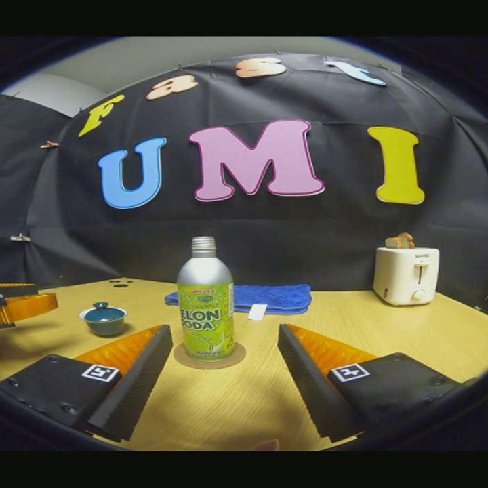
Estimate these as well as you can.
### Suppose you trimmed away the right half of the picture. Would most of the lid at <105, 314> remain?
yes

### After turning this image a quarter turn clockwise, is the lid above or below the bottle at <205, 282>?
above

